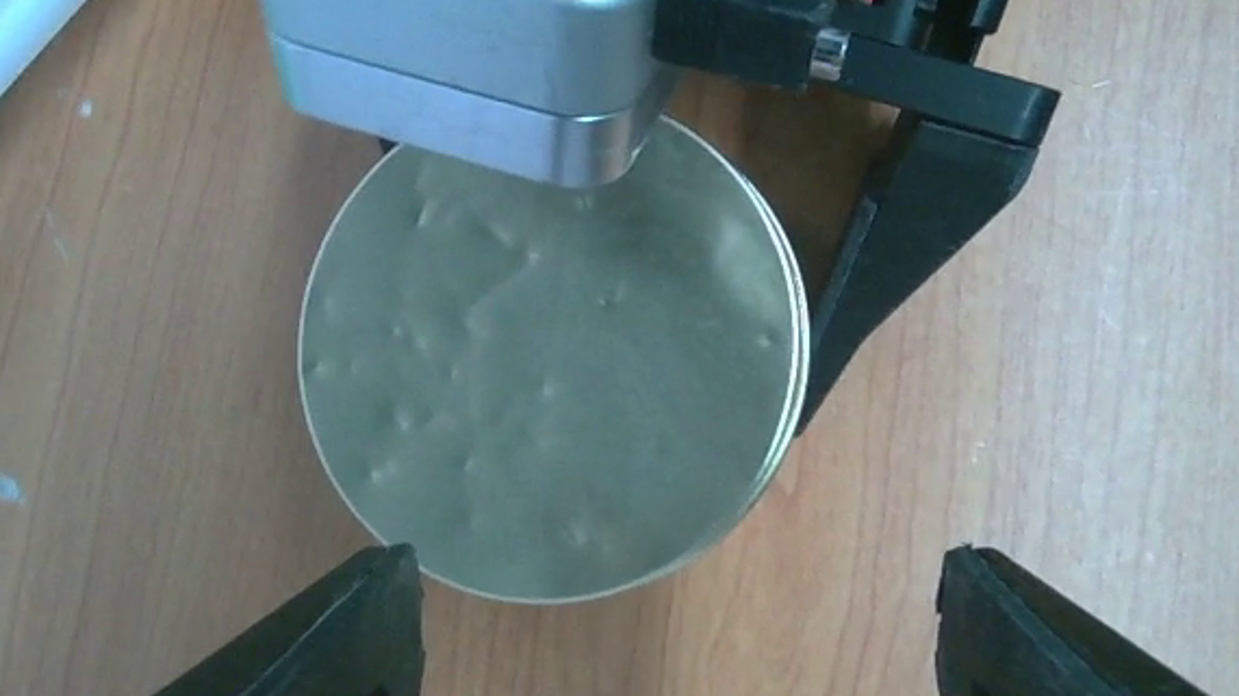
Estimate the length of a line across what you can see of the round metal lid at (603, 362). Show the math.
True size ~ 8.1 cm
Opposite edges: (303, 392), (802, 343)
Apparent size = sqrt((802 - 303)**2 + (392 - 343)**2) = 501 px
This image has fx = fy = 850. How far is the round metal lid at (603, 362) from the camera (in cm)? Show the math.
Depth = focal length * true size / apparent size = 850 * 8.1 / 501 = 13.7 cm
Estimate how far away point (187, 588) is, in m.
0.206
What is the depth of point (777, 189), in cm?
20.3
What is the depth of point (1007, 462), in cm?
18.8
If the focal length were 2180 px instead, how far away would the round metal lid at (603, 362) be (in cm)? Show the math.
Depth = focal length * true size / apparent size = 2180 * 8.1 / 501 = 35.2 cm
